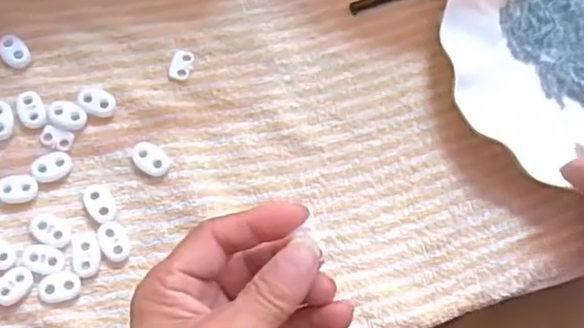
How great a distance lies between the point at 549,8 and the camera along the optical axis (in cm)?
41.0

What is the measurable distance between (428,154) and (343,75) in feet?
0.221

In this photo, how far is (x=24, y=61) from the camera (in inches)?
13.55

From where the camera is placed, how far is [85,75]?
0.352 m

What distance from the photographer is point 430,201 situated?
1.209 ft

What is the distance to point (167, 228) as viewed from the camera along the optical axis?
0.337m

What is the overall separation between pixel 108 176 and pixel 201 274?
99 mm

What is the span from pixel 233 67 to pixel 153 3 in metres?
0.068

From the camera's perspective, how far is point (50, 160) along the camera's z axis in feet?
1.082

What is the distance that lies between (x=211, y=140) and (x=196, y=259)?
9.9 centimetres

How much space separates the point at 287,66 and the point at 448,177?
0.113 meters

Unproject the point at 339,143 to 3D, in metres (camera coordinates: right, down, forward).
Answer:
(0.025, -0.011, 0.368)

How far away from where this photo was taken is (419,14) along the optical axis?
40.9 cm

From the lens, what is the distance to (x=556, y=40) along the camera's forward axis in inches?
15.92

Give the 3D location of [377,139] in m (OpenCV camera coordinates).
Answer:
(0.047, -0.013, 0.374)

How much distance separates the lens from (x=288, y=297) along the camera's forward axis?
0.262 m

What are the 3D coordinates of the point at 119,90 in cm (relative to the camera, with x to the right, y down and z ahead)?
(-10.1, -4.3, 35.2)

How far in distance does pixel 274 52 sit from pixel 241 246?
0.144 meters
